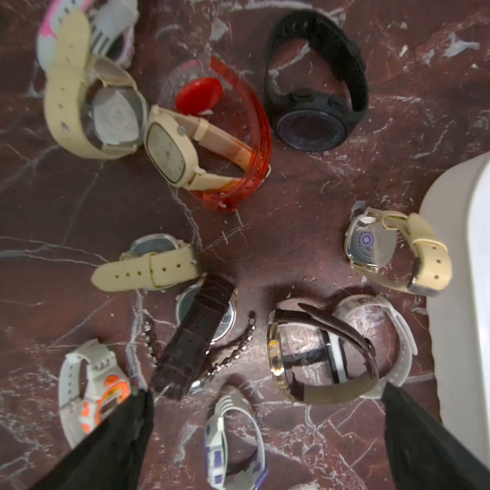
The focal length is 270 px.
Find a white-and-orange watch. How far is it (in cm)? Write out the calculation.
Pixel: (83, 412)
Edges: (59, 411), (115, 358)
Apparent span = √((115 − 59)² + (411 − 358)²) = 77 px
Real span ≈ 4.8 cm
Depth = focal length × real span ÷ apparent span = 270 × 4.8 ÷ 77 = 16.8 cm
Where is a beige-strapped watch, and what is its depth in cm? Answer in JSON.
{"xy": [372, 233], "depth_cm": 18.7}
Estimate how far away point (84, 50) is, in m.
0.123
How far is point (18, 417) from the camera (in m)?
0.192
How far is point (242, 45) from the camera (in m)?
0.180
